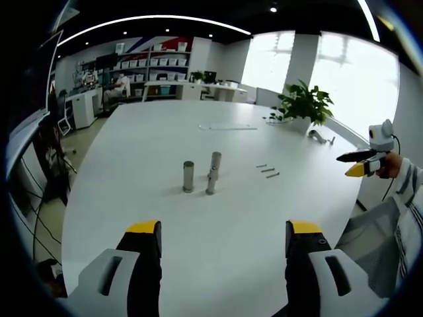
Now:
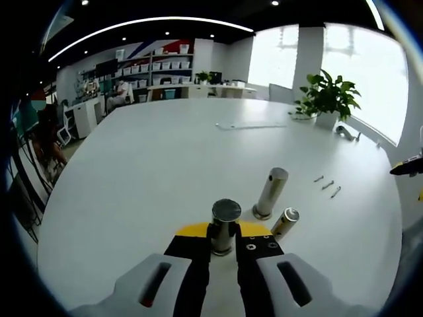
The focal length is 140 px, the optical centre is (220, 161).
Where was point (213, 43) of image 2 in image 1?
[211, 42]
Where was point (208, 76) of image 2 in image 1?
[203, 75]
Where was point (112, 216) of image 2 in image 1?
[132, 175]
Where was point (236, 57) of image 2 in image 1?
[232, 58]
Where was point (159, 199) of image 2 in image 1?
[159, 167]
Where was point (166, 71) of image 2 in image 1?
[163, 67]
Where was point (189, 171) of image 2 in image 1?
[176, 155]
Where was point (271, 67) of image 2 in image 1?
[264, 70]
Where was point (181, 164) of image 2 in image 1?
[172, 150]
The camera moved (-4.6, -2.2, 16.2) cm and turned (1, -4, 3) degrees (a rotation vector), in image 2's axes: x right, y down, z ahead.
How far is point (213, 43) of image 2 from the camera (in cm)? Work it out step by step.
In image 1: (211, 42)
Lens distortion: too large to triangulate
Depth by eye ~ 383.2 cm
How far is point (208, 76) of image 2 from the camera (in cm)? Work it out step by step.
In image 1: (203, 75)
Lens distortion: too large to triangulate
Depth by eye ~ 271.0 cm
